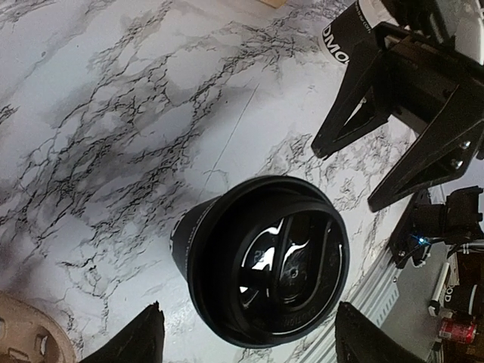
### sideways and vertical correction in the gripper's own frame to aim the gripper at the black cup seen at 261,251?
0.5 cm to the right, 2.2 cm up

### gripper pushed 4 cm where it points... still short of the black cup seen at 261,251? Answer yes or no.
no

